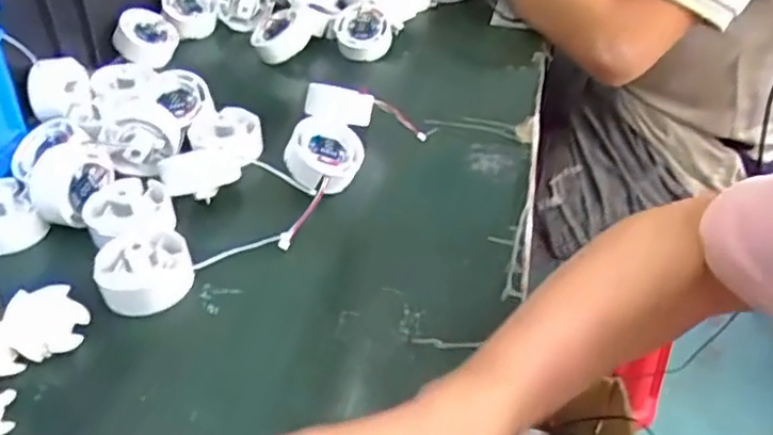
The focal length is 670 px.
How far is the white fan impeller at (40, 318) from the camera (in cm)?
38.6
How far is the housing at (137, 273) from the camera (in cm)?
41.7
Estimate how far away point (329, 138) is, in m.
0.51
